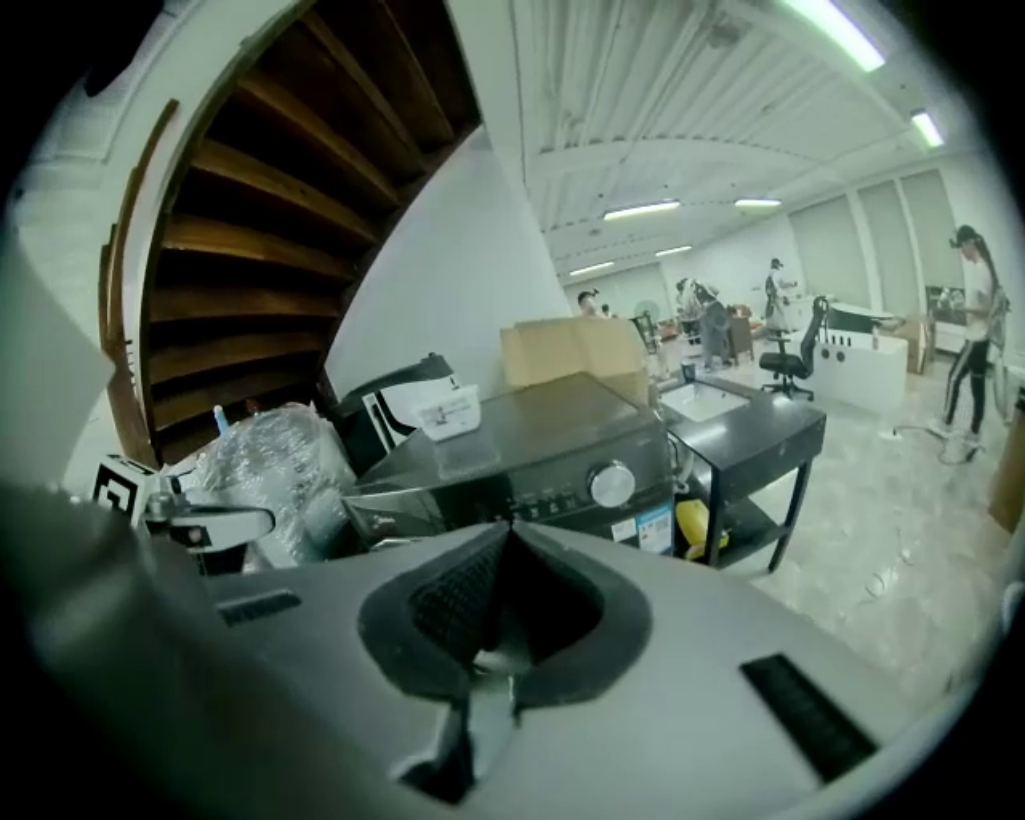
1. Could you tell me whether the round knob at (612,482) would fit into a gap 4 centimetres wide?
no
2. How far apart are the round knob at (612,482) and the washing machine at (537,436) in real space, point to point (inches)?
~5.7 inches
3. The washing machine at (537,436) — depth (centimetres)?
The depth is 40.4 centimetres.
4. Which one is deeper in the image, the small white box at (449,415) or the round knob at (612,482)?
The small white box sits farther back.
